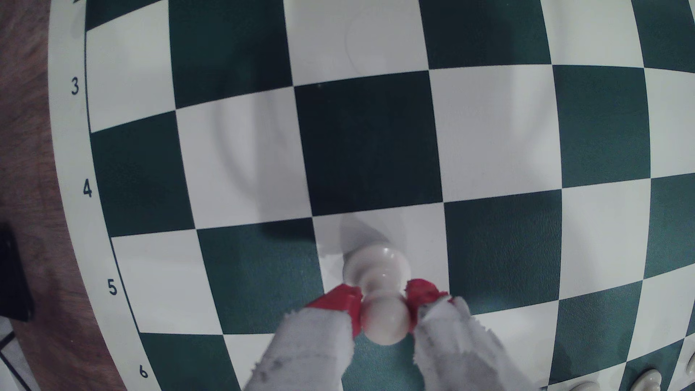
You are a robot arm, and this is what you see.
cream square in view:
yep
